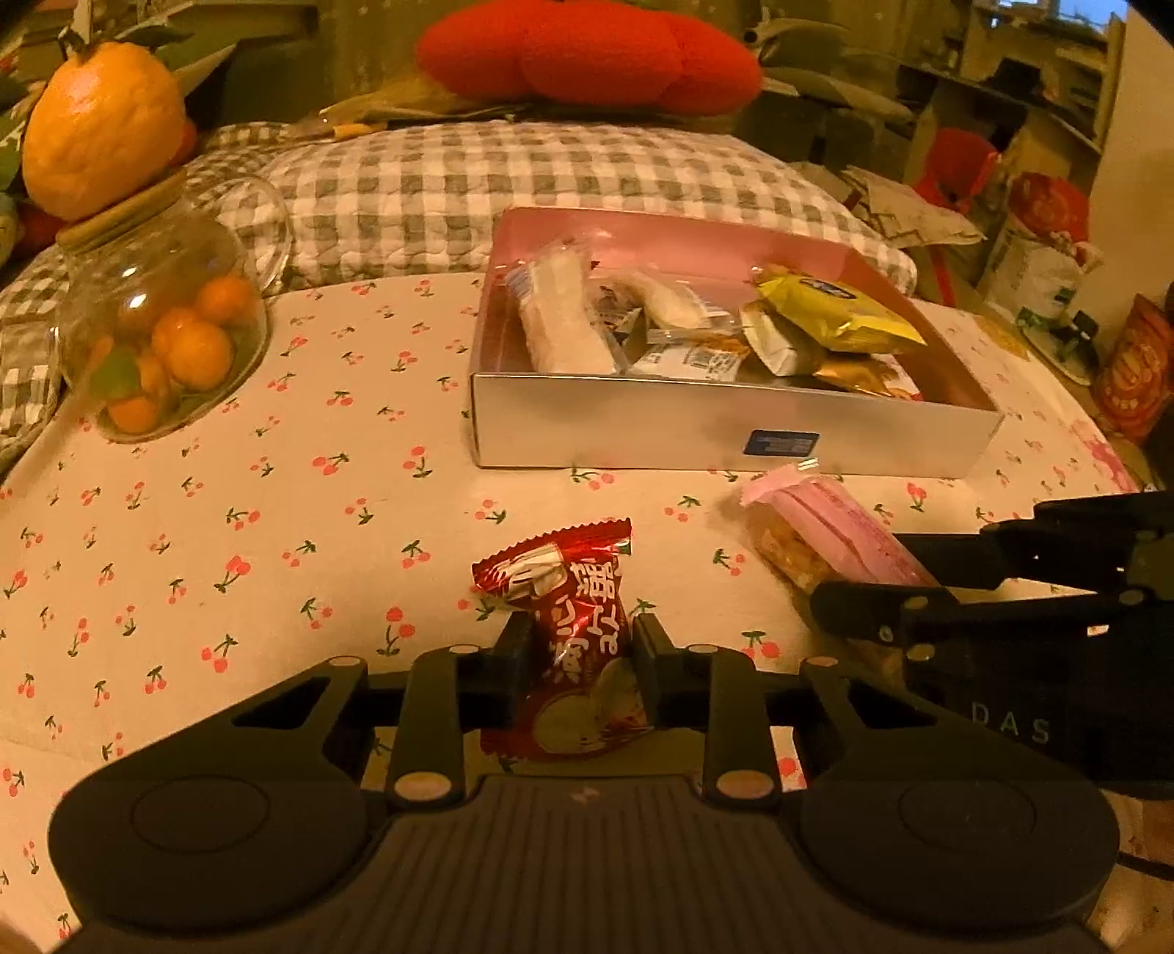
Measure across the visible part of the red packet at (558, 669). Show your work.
Physical span ≈ 6.3 cm
Edges: (548, 533), (565, 758)
Apparent span = √((565 − 548)² + (758 − 533)²) = 226 px
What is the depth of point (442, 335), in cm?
29.7
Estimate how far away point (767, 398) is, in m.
0.203
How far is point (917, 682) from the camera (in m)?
0.107
